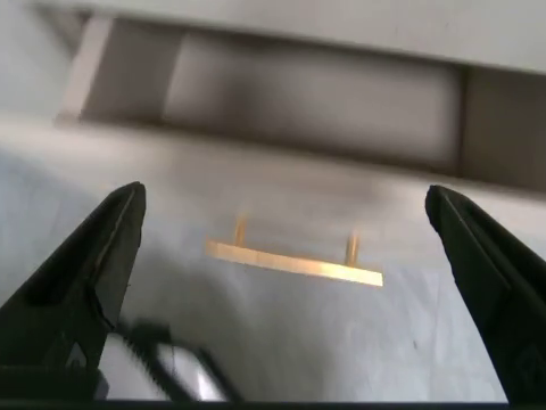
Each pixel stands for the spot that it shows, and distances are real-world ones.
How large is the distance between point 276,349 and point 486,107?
53.7cm

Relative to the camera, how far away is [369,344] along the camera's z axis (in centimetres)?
69.3

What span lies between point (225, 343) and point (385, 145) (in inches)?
19.34

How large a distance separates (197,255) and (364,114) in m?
0.470

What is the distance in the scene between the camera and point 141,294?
72.3 centimetres

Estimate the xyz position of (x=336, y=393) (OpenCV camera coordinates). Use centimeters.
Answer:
(11.4, 34.3, 67.9)

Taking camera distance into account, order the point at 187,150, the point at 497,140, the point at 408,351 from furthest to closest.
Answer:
the point at 408,351 → the point at 497,140 → the point at 187,150

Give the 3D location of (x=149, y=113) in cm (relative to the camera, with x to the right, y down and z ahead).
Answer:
(-12.6, -9.3, 37.5)

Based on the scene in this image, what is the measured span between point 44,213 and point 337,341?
645 mm

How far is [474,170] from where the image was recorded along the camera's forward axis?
35.3 centimetres

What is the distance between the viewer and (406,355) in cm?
68.7

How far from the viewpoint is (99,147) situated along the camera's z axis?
245 millimetres

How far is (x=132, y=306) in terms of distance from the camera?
0.718 metres

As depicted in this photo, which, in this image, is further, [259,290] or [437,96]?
[259,290]

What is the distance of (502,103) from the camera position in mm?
314

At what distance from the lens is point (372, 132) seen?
15.42 inches

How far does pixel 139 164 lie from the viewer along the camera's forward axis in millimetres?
245

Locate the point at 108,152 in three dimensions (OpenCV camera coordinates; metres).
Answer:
(-0.110, -0.035, 0.245)

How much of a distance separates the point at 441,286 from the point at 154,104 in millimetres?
613

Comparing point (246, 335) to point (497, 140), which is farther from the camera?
point (246, 335)

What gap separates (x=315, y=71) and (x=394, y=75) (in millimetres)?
82

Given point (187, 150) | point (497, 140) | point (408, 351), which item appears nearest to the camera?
point (187, 150)
